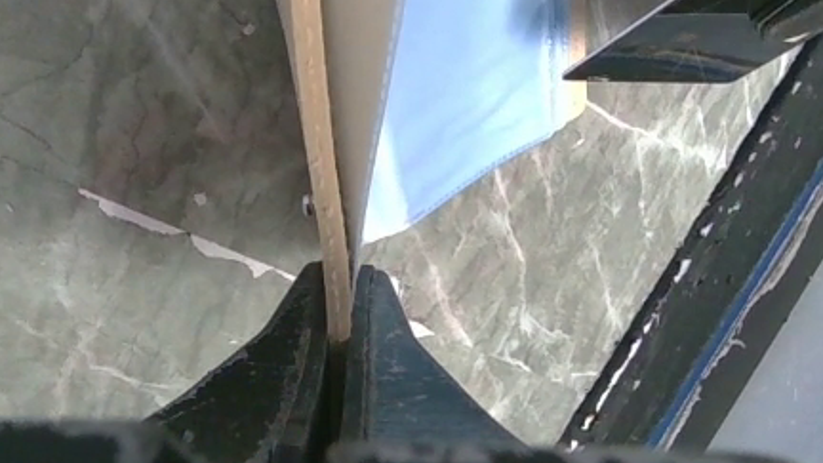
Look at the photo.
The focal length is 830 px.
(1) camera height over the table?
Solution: approx. 14.3 centimeters
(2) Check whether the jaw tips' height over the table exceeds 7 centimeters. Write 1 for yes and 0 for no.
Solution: 0
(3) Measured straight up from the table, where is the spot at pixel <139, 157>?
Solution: approx. 0.0 centimeters
